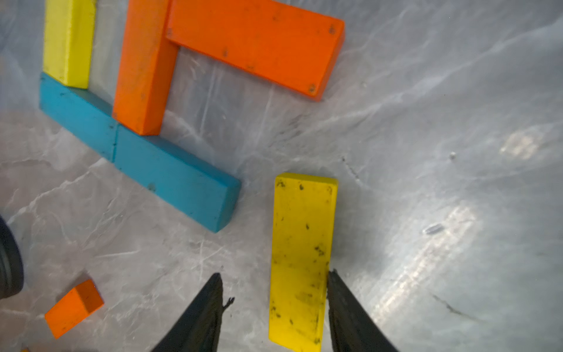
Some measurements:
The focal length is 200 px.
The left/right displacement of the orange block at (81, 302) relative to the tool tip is 0.183 m to the left.
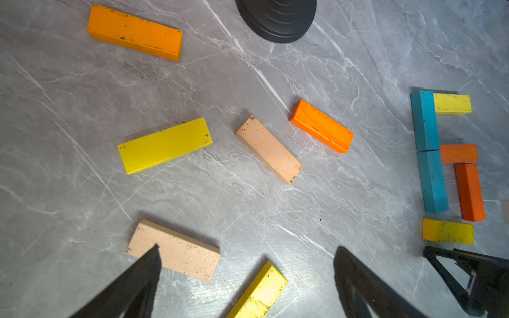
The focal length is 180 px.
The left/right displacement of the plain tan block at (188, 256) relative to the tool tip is 0.062 m to the left.
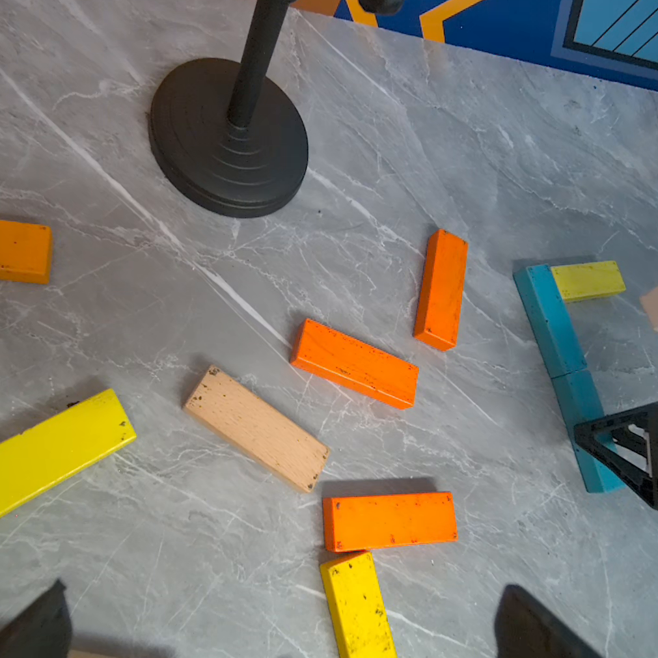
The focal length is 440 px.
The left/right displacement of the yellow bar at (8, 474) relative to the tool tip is 0.134 m to the left.
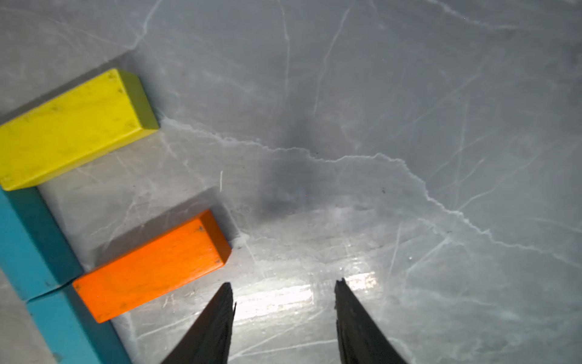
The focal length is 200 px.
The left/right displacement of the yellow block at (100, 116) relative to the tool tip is 0.093 m to the left.
